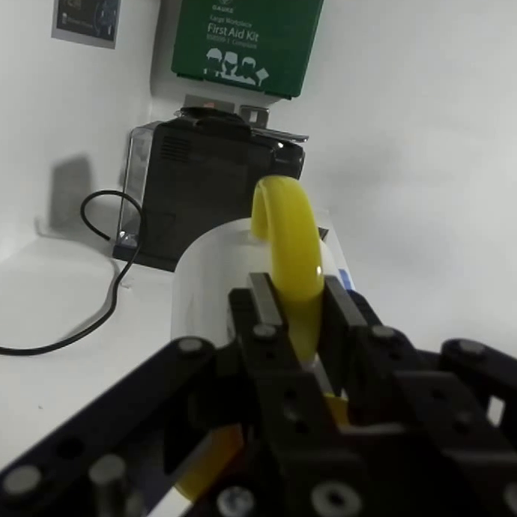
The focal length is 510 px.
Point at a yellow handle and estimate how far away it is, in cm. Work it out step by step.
Location: (281, 218)
Opposite edges: (271, 274), (320, 258)
Apparent size = sqrt((320 - 271)**2 + (274 - 258)**2) = 52 px
Real size ~ 1.6 cm
Depth = focal length * real size / apparent size = 510 * 1.6 / 52 = 15.7 cm
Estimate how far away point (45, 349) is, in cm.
57.2
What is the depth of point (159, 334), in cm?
66.3
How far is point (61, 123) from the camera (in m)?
0.898
